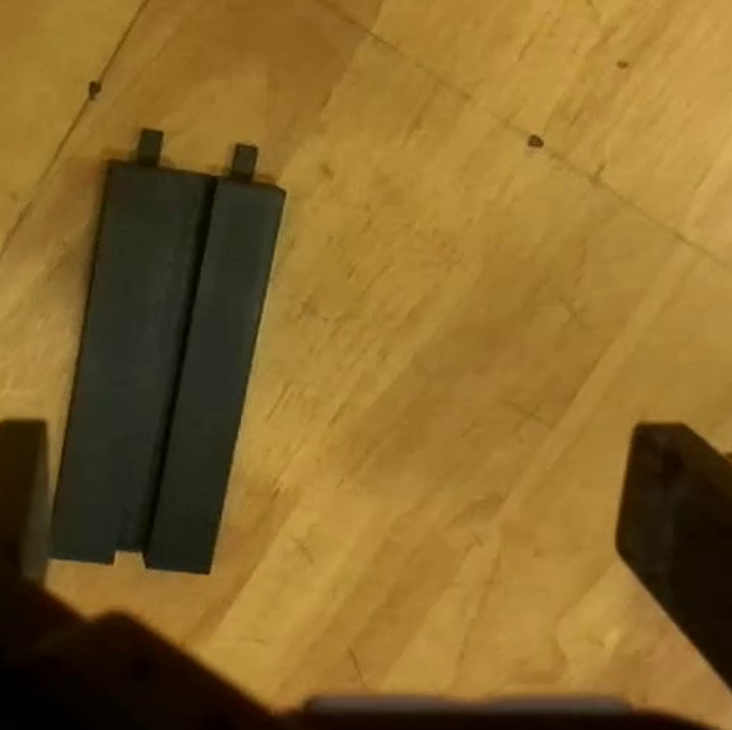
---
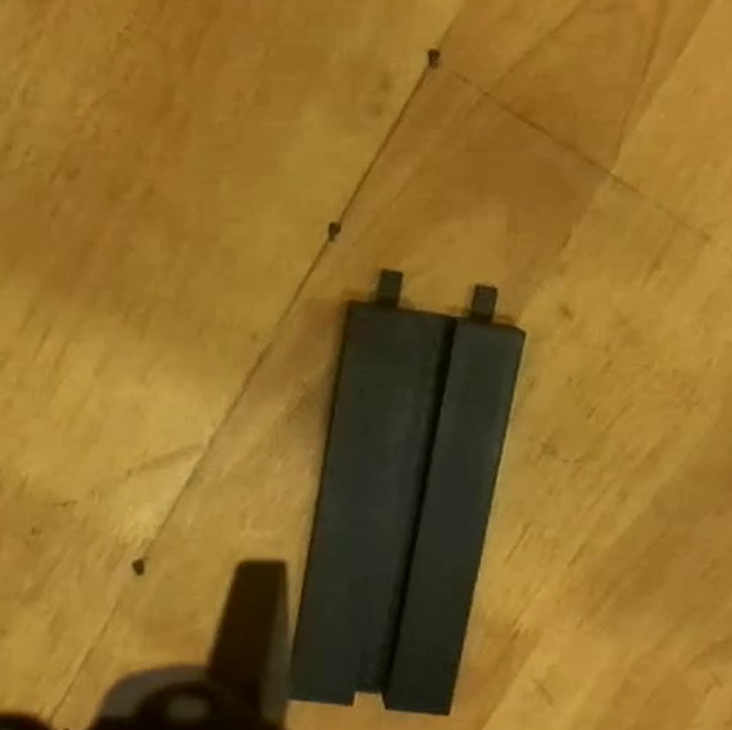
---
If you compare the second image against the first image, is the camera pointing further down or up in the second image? up
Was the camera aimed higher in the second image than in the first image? yes
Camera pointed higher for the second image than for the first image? yes
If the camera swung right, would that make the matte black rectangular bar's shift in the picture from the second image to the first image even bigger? yes
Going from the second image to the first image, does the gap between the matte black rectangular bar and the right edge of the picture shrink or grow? grow
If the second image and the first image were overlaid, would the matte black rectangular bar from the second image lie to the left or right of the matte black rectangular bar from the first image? right
